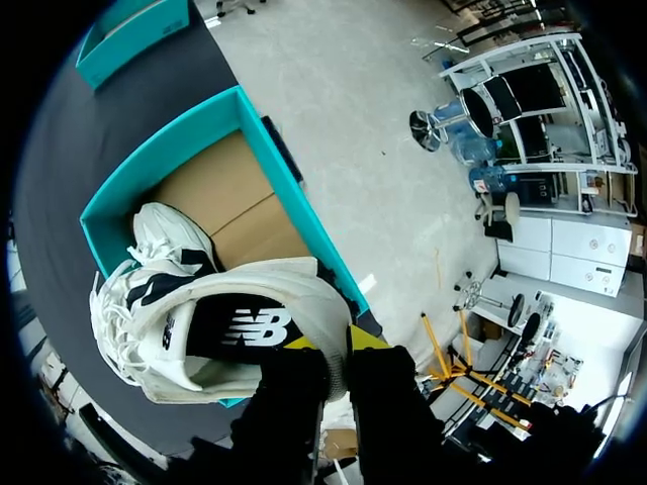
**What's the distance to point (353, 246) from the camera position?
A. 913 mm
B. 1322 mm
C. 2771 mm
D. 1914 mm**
B. 1322 mm

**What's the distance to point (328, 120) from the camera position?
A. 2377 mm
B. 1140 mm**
B. 1140 mm

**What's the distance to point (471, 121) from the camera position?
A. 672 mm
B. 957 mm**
B. 957 mm

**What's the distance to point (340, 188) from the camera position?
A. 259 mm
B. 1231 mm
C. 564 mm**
B. 1231 mm

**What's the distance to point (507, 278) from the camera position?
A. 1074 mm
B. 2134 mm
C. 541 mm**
B. 2134 mm

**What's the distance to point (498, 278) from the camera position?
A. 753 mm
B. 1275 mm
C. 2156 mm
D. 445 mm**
C. 2156 mm

